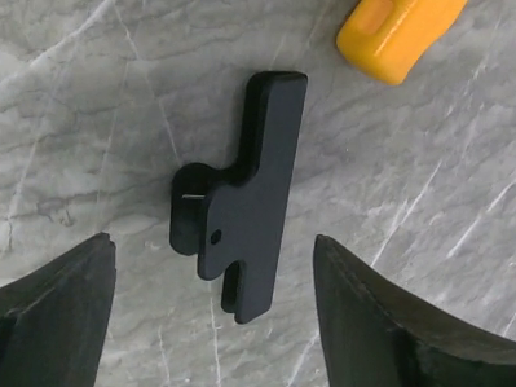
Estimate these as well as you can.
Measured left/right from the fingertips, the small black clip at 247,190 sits 0.011 m to the right.
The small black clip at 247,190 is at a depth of 0.173 m.
